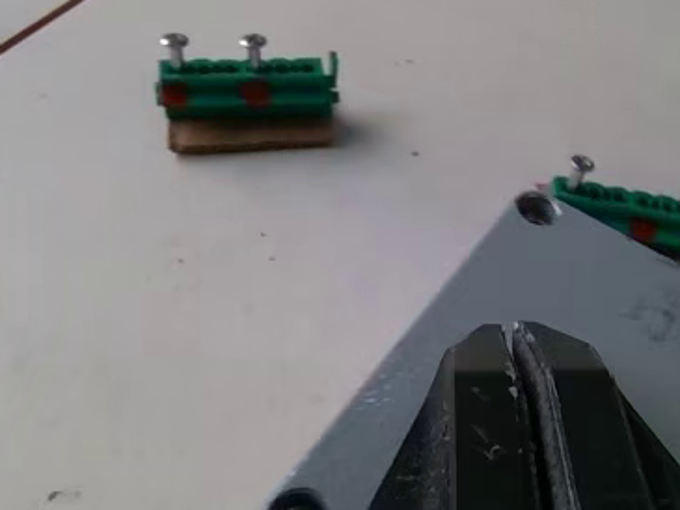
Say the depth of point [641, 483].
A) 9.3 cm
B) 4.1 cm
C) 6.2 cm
C) 6.2 cm

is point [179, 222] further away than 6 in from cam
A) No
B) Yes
B) Yes

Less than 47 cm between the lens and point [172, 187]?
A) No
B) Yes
B) Yes

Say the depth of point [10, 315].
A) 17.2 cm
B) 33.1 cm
A) 17.2 cm

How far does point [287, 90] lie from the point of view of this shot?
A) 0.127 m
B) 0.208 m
B) 0.208 m

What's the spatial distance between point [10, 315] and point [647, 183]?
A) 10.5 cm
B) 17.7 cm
B) 17.7 cm

